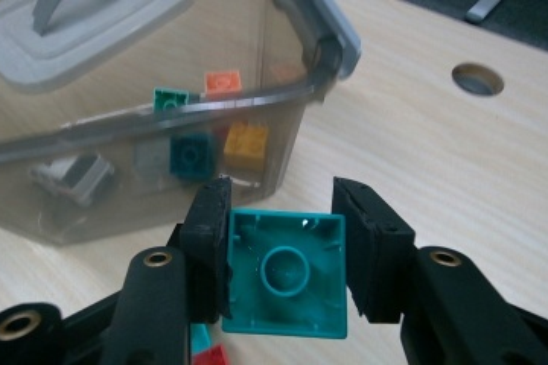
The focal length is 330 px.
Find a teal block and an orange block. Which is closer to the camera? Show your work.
Teal block: at (286, 253), depth ≈ 8.5 cm
Orange block: at (245, 143), depth ≈ 18.4 cm
Compare the depths: 8.5 < 18.4
Answer: teal block
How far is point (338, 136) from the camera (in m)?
0.297
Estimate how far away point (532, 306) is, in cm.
22.0
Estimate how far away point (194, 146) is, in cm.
17.2
